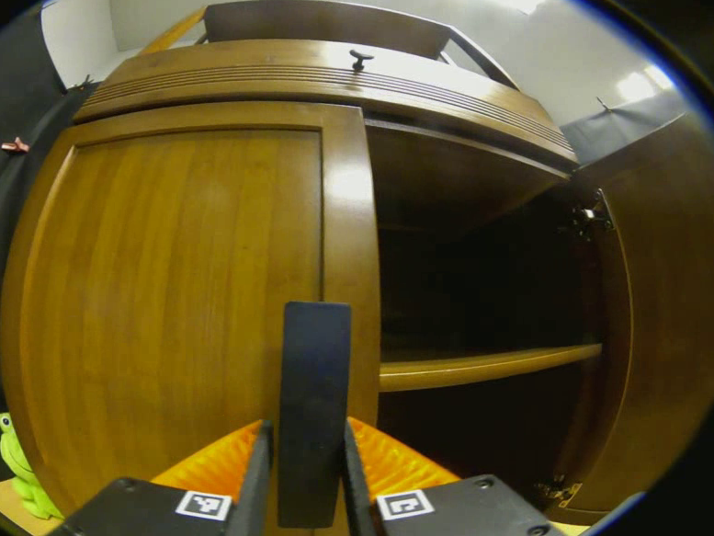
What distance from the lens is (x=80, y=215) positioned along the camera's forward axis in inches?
5.28

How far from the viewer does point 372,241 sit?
0.178 meters

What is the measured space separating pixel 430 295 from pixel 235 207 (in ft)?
1.450

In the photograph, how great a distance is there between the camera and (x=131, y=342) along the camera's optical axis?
12.7 centimetres

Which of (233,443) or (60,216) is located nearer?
(233,443)

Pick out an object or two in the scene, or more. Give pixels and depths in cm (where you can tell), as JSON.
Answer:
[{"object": "shelf", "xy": [488, 368], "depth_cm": 19.7}, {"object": "wooden shoe cabinet", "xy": [304, 87], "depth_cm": 20.9}, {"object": "green frog toy", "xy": [24, 473]}]

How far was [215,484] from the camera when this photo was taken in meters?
0.065

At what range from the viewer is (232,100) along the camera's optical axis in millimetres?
198

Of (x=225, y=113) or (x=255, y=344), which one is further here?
(x=225, y=113)

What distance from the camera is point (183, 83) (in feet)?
0.614

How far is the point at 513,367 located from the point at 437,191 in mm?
261

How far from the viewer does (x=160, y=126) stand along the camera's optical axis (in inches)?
6.60

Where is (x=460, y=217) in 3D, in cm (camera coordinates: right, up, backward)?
(17.2, 9.3, -45.5)

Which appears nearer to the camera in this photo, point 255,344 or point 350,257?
point 255,344

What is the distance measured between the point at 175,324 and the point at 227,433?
0.078 meters

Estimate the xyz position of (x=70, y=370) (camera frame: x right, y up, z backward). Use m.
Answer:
(-0.176, -0.073, -0.107)

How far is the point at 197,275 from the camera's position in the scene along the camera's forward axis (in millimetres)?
149

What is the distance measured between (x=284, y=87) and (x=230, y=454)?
289 mm
